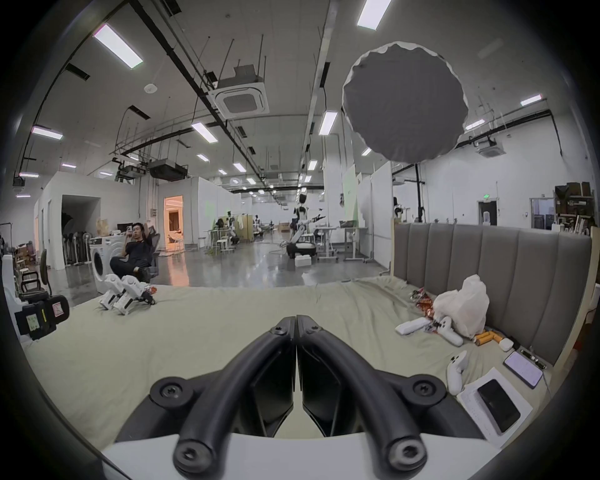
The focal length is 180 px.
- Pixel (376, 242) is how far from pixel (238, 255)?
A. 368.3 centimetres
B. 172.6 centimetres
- A. 368.3 centimetres
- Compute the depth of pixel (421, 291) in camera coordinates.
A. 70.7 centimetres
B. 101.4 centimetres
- A. 70.7 centimetres
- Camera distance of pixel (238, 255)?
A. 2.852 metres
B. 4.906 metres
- B. 4.906 metres
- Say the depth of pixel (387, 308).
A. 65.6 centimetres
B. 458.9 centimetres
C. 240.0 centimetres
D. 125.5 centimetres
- A. 65.6 centimetres
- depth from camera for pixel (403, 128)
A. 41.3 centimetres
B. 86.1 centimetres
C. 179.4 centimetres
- B. 86.1 centimetres
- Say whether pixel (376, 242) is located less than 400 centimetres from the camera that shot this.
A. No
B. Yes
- B. Yes
